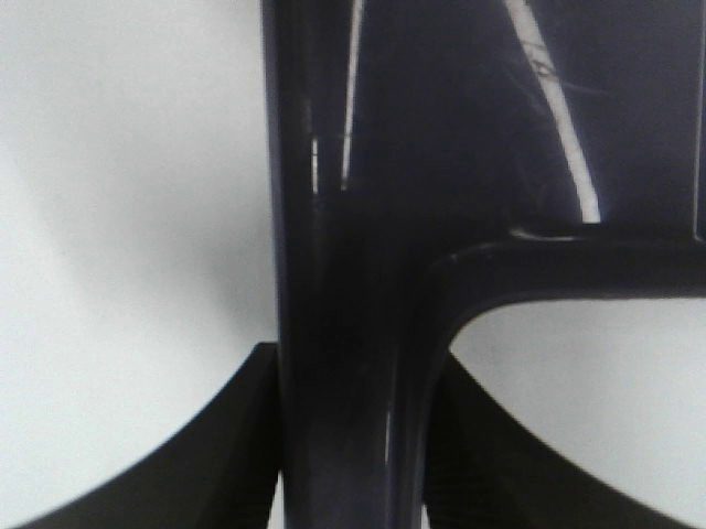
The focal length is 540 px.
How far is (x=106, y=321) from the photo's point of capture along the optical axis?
155 mm

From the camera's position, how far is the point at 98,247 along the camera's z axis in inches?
5.70

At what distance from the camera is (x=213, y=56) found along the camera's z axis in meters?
0.123

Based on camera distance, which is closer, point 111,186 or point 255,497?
point 255,497

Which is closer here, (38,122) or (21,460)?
(38,122)

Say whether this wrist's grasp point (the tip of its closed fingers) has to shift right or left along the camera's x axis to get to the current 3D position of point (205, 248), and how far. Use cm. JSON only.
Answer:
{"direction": "left", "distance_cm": 3.8}

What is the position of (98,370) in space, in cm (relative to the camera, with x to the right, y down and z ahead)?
(-7.5, 3.9, 16.3)

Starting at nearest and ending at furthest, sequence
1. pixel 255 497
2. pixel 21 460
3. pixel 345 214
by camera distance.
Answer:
1. pixel 255 497
2. pixel 345 214
3. pixel 21 460

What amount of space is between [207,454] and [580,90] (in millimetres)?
105

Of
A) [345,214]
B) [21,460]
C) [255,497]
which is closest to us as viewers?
[255,497]

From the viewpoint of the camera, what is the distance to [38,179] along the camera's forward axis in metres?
0.138

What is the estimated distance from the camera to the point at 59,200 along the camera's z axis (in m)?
0.140

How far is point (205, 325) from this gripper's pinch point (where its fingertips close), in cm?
5.4

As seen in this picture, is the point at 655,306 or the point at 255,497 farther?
the point at 655,306

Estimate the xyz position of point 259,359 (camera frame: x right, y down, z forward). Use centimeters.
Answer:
(-1.8, 2.3, 10.6)

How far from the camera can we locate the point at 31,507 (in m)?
0.191

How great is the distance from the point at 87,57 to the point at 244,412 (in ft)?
0.294

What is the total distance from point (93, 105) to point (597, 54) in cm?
11.5

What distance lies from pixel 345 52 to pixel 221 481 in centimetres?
8.4

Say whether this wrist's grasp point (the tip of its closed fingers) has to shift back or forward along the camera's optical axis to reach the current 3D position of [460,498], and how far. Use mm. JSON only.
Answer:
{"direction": "back", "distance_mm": 36}

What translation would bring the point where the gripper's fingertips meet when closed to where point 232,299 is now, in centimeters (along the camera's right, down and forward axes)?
(-3.3, -1.5, 3.0)

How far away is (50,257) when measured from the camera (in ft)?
0.481

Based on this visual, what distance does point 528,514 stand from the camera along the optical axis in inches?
2.44

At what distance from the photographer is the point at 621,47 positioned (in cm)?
11.8

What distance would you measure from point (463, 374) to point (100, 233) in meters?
0.099

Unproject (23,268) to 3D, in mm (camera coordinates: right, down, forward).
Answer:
(-89, 8, 149)
